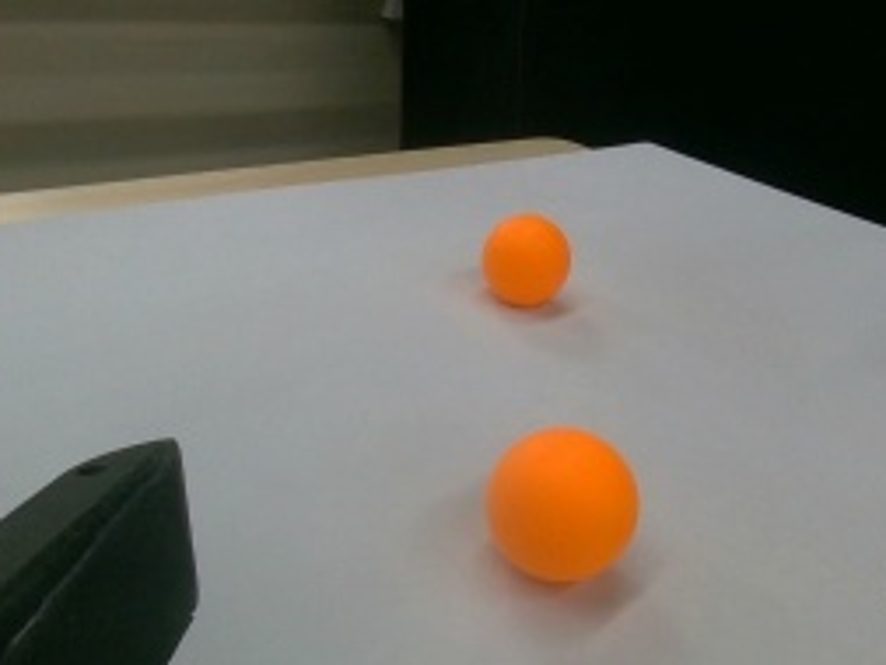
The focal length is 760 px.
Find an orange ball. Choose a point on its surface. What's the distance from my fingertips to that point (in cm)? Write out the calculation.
Where the fingertips would meet: pixel (534, 470), depth ≈ 11.4 cm
Orange ball: pixel (565, 491), depth ≈ 18.4 cm
Forward = object depth - fingertip depth = 18.4 - 11.4 = 7.0 cm
Right of the fingertips ≈ 1.3 cm
Down from the fingertips ≈ 1.0 cm
Straight-line distance = √(forward² + right² + down²) = √(7.0² + 1.3² + 1.0²) = 7.2 cm
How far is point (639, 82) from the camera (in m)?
1.063
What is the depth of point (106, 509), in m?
0.069
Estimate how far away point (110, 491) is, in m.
0.071
